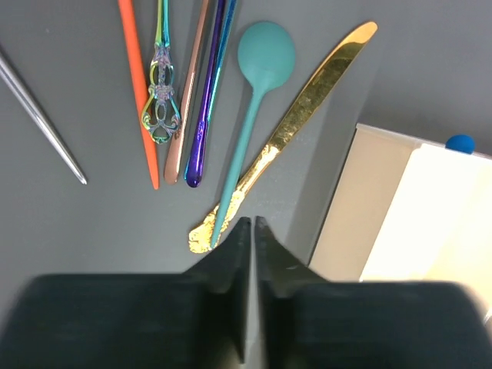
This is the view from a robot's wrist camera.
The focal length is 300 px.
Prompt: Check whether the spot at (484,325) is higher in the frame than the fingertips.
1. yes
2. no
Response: 2.

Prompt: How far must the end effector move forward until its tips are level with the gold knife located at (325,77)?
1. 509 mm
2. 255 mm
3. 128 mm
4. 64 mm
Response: 3.

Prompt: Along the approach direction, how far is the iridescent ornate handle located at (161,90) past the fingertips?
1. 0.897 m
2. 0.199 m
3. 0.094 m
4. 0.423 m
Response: 3.

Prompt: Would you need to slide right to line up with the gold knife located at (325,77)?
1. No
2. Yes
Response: 2.

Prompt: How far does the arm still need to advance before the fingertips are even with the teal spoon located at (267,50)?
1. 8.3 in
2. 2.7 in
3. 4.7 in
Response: 3.

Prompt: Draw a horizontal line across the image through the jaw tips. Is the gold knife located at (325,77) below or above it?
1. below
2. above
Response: 2.

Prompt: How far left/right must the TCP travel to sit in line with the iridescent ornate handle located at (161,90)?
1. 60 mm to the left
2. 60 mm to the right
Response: 1.

